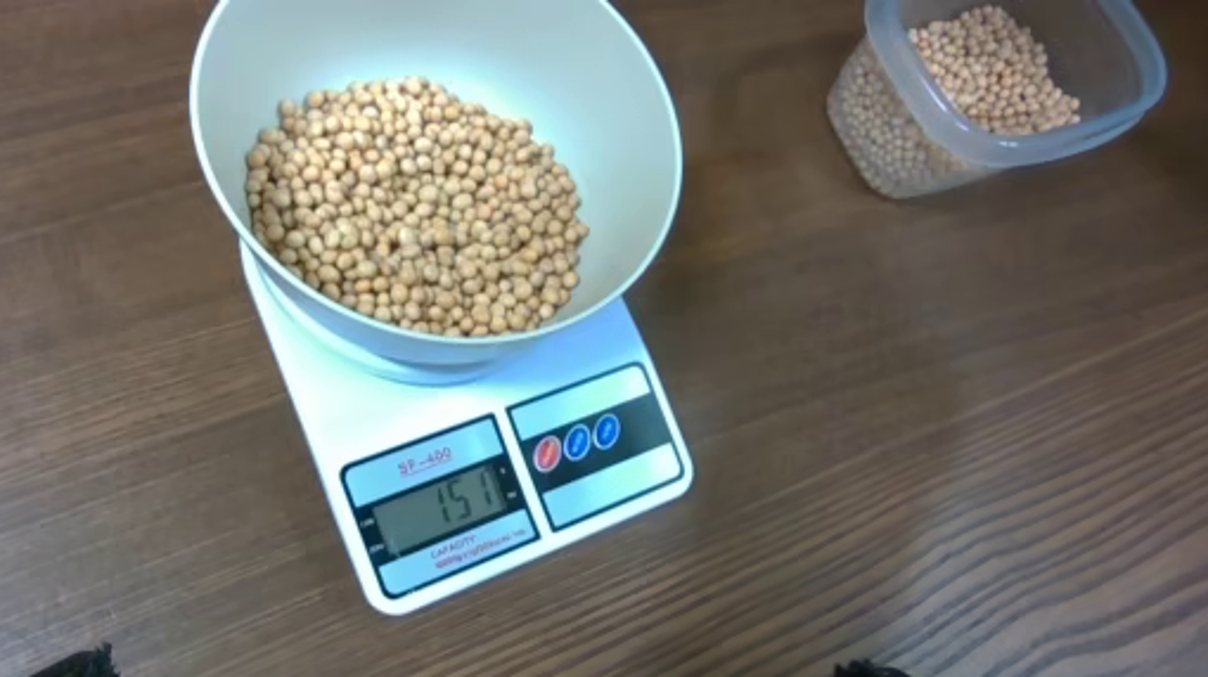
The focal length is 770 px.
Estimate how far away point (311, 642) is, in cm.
30.0
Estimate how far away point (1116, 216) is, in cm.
46.6
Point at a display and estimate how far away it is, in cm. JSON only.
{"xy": [444, 507], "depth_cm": 31.0}
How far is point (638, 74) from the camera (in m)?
0.289
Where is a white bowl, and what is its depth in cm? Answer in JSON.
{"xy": [545, 60], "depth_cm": 31.3}
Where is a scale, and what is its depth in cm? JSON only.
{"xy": [482, 465], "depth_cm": 31.6}
